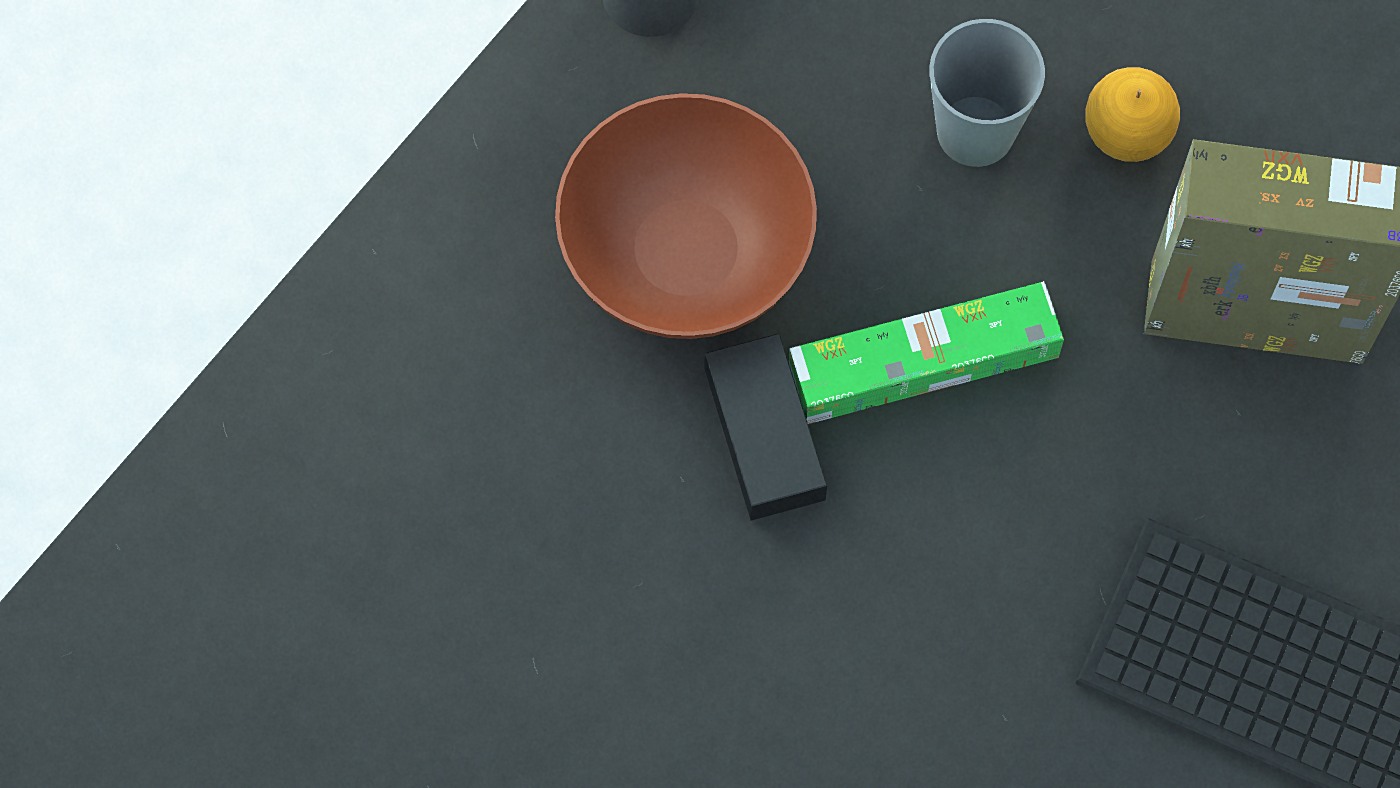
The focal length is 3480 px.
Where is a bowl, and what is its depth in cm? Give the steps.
Location: (686, 215)
Edge pixels: (597, 126), (774, 303)
Size in the image = √((774 − 597)² + (303 − 126)²) = 250 px
Physical size ≈ 18.0 cm
Distance from the camera = focal length × physical size / size in the image = 3480 × 18.0 / 250 = 250.6 cm
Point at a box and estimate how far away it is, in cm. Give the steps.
Location: (765, 427)
Edge pixels: (740, 344), (790, 509)
Size in the image = √((790 − 740)² + (509 − 344)²) = 172 px
Physical size ≈ 12.3 cm
Distance from the camera = focal length × physical size / size in the image = 3480 × 12.3 / 172 = 248.9 cm
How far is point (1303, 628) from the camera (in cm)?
241.5
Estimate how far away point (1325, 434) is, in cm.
248.1
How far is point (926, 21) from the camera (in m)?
2.59
